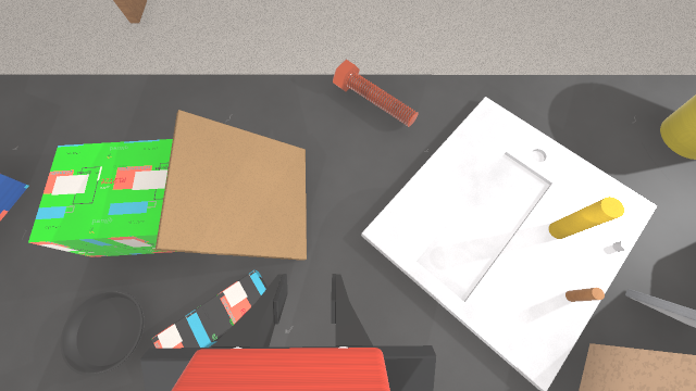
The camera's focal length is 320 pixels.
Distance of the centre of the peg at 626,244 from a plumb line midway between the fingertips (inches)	9.3
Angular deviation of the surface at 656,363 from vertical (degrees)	0
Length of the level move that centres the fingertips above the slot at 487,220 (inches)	5.7
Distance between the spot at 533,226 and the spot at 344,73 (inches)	8.4
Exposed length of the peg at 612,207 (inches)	2.3
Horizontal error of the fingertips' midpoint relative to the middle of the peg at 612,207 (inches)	7.7
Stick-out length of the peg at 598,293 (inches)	1.1
